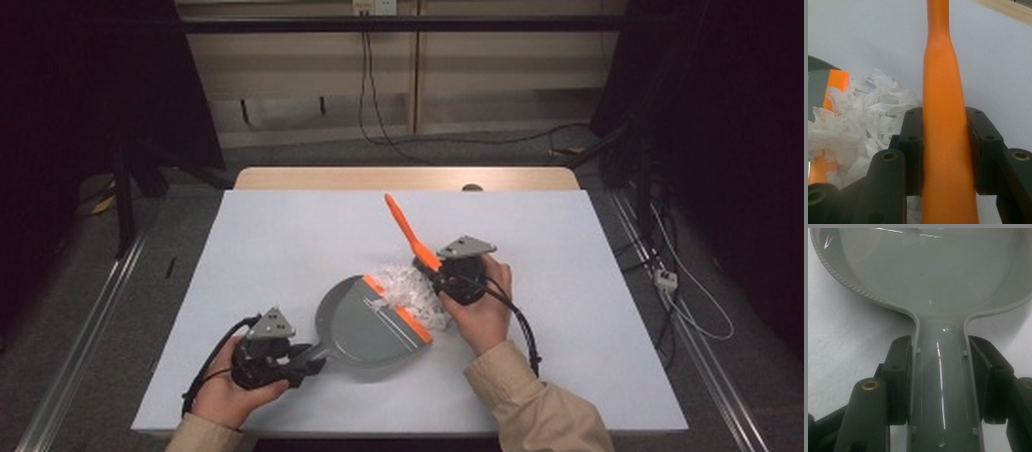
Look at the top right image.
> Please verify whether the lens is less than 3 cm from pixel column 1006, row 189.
no
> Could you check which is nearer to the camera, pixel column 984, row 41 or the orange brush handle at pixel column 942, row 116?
The orange brush handle at pixel column 942, row 116 is the nearer one.
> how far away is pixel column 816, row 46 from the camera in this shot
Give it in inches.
The camera is 8.8 in from pixel column 816, row 46.
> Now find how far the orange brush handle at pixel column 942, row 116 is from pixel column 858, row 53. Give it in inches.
About 6.3 in.
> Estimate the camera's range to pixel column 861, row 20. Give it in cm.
The camera is 25.7 cm from pixel column 861, row 20.
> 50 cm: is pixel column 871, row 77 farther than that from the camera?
no
